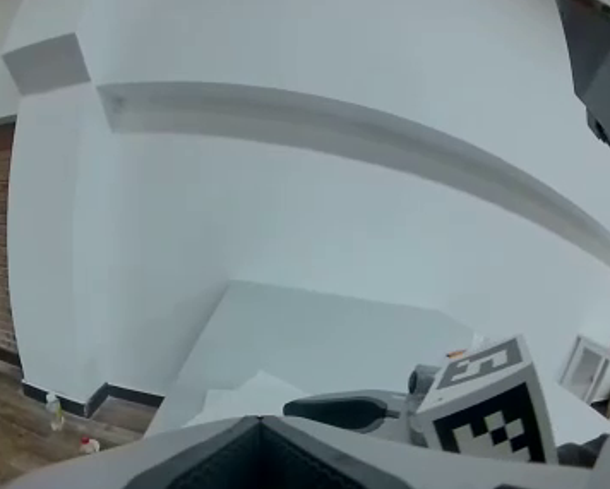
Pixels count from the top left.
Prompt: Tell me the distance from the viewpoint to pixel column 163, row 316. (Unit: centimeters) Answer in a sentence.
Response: The depth of pixel column 163, row 316 is 102.4 cm.

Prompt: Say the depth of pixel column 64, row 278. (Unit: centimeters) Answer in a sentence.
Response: Measured from the camera, pixel column 64, row 278 is 76.2 cm away.

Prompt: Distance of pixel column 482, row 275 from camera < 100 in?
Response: yes

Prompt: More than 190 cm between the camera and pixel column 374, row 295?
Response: no

